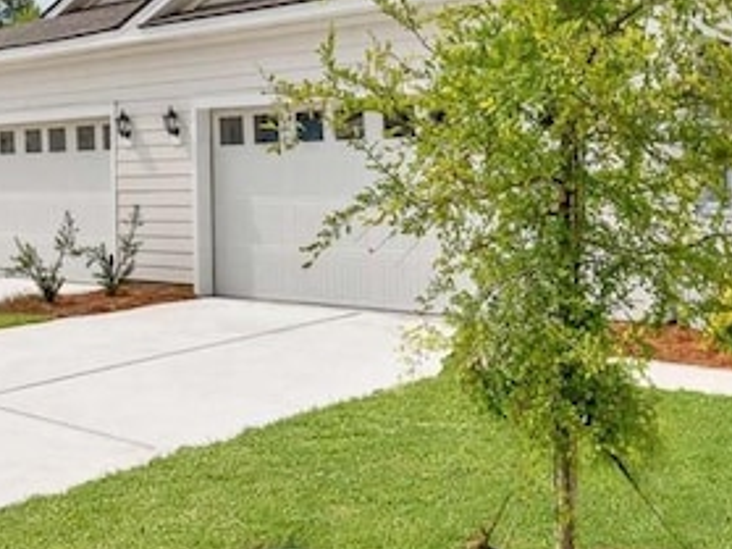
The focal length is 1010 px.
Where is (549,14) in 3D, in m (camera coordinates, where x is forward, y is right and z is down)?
(2.49, 0.46, -0.66)

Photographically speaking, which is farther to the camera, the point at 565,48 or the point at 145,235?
the point at 145,235

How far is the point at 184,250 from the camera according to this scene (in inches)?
474

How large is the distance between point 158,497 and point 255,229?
692cm

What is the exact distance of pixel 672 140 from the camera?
2698 mm

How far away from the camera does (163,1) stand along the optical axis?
1159 centimetres

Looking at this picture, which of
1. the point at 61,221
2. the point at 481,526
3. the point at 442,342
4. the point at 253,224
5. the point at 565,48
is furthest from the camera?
the point at 61,221

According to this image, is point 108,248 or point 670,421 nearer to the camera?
point 670,421

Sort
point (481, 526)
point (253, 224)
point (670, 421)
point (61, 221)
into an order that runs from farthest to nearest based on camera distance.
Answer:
point (61, 221), point (253, 224), point (670, 421), point (481, 526)

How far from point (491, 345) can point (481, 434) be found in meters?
2.61

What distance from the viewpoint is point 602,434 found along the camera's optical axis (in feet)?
9.20

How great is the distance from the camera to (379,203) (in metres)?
2.89

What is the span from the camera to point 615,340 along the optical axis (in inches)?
112

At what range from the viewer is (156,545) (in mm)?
4057

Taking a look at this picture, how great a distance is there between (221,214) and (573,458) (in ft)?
30.2

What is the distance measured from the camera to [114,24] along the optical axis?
1269 cm

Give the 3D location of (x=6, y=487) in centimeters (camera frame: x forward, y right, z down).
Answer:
(493, -169, 99)

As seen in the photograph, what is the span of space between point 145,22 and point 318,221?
3.37 metres

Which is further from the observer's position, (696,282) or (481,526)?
(481,526)

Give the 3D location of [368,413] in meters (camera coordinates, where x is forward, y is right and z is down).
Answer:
(6.02, 0.02, 0.81)

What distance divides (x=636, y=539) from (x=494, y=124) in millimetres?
2055

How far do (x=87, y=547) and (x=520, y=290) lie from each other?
223 centimetres

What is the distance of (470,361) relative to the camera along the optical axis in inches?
112
